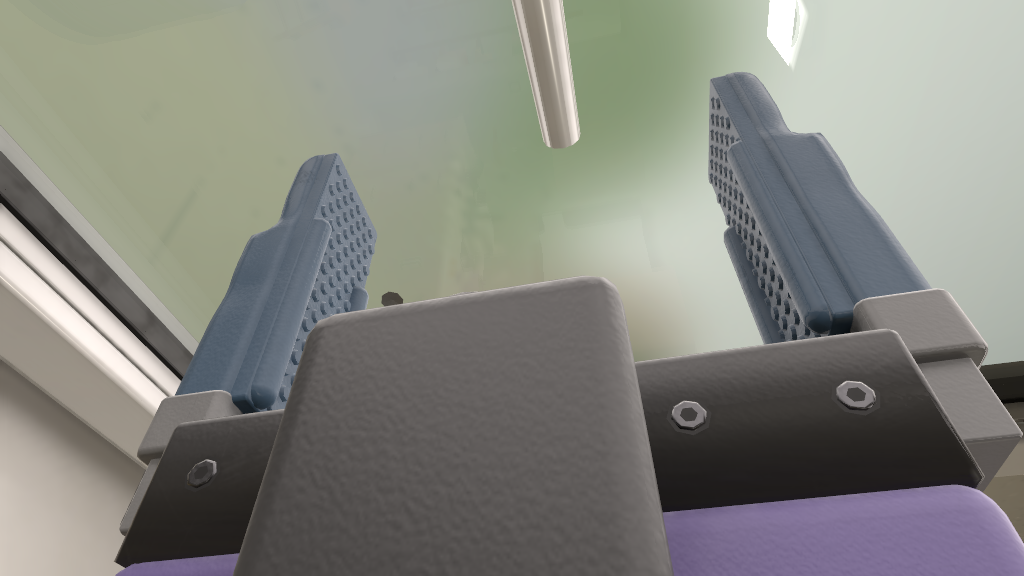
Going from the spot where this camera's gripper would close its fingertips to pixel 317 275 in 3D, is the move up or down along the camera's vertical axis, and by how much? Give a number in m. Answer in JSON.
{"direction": "down", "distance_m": 0.029}

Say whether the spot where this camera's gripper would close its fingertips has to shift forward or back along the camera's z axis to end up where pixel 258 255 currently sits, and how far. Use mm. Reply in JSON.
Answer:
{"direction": "back", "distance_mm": 29}

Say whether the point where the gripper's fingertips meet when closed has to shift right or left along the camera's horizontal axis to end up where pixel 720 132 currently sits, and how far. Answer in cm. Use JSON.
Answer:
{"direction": "right", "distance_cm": 4.3}

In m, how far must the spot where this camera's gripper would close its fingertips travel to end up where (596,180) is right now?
0.269

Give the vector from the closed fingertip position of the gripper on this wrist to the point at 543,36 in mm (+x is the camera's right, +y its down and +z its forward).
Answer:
(7, -53, 49)

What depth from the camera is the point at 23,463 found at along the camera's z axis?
451mm

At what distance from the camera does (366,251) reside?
0.520ft

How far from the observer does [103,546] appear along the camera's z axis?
50.8 centimetres

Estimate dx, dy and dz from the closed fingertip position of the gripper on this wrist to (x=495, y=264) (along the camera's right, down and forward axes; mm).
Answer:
(-17, 14, 316)

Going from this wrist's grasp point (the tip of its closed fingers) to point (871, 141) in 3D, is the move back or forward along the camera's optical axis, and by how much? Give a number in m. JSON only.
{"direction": "forward", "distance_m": 0.238}

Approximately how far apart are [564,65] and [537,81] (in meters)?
0.011

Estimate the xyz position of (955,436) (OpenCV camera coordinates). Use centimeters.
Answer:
(4.4, 1.5, 6.0)

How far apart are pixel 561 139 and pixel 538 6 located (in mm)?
52

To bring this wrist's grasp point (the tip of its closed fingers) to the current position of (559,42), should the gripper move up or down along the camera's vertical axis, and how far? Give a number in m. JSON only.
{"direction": "up", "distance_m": 0.053}

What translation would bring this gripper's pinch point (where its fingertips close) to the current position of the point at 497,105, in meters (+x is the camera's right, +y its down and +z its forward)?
(-0.013, -0.082, 0.221)

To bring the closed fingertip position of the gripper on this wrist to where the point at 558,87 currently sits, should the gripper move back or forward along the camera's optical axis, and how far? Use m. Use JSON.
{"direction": "forward", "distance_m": 0.063}

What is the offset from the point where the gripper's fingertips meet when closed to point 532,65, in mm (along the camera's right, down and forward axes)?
(4, -47, 59)

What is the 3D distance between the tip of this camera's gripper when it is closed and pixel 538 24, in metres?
0.072

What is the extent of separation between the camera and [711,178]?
151 mm
